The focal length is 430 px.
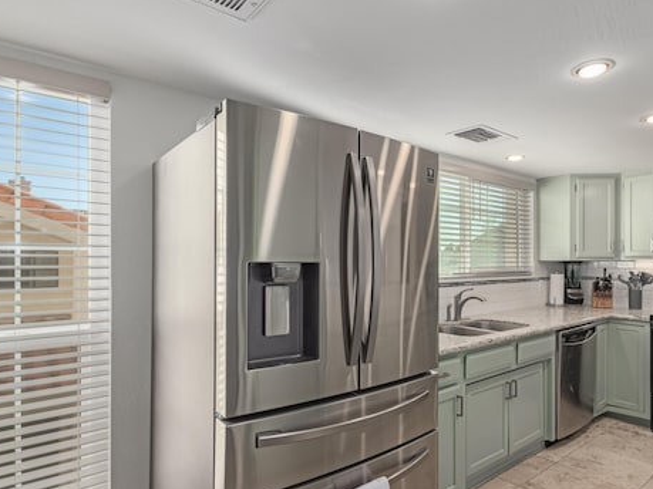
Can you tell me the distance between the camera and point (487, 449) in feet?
8.18

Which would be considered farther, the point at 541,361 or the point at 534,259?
the point at 534,259

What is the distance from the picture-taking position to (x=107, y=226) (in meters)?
1.97

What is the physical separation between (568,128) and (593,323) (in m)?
1.72

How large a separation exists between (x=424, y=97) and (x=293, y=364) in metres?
1.44

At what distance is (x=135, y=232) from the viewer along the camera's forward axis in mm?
2026

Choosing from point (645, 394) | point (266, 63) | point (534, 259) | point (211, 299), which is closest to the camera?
point (211, 299)

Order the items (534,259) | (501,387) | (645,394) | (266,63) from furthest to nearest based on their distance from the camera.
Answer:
1. (534,259)
2. (645,394)
3. (501,387)
4. (266,63)

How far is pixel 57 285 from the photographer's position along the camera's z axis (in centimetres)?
188

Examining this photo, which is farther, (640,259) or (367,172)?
(640,259)

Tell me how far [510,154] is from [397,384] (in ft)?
7.44

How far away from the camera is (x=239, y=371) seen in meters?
1.35

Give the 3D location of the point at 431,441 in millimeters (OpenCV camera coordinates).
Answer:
(456, 848, 1816)

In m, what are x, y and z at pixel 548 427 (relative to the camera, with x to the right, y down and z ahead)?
(1.58, 1.30, 2.93)

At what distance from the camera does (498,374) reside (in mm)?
2549

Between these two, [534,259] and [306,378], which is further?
[534,259]

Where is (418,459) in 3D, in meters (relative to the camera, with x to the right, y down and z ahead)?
(0.38, 0.88, 1.73)

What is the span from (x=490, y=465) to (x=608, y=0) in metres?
2.44

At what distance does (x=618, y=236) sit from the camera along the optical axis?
3.80 metres

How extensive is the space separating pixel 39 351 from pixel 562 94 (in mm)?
2544

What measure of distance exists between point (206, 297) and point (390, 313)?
68 cm

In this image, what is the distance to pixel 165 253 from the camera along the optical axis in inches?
72.7

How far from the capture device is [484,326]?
128 inches
